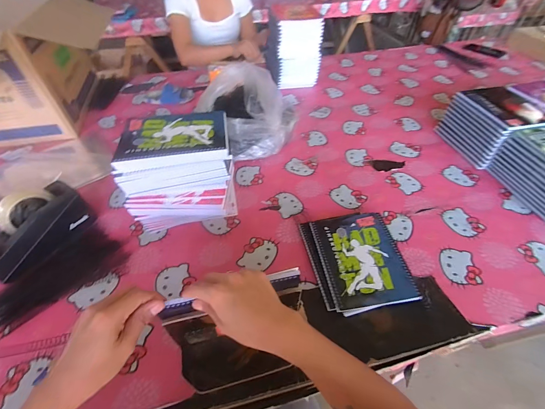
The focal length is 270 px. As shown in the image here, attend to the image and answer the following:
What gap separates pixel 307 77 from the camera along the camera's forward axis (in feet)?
3.490

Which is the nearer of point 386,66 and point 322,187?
point 322,187

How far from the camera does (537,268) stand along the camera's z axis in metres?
0.556

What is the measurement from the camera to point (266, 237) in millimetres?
606

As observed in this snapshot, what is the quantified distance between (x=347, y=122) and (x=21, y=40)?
3.047 feet

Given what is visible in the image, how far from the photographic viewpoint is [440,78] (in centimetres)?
112.0

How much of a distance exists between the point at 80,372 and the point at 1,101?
851 millimetres

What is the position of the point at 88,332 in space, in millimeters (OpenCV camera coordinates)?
(-194, 135, 288)

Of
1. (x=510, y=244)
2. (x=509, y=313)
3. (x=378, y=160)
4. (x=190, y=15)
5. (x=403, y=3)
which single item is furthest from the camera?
(x=403, y=3)

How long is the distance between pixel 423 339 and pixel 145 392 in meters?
0.460

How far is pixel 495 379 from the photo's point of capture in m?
1.199

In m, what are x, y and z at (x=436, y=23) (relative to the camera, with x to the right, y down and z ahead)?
(1.197, -1.319, 1.991)

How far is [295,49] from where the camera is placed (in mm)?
978

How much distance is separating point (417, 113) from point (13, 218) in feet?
3.775

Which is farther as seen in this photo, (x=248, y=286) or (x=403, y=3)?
(x=403, y=3)

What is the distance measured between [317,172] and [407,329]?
424 millimetres

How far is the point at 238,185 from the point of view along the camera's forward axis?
0.713m

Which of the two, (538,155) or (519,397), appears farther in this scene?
(519,397)

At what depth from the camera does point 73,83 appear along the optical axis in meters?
0.919

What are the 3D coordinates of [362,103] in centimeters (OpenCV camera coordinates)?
(33.2, -37.4, 101.1)

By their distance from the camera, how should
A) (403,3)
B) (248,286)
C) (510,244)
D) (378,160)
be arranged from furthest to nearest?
(403,3), (378,160), (510,244), (248,286)

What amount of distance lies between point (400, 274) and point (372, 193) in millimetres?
239

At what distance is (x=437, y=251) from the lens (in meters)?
0.579
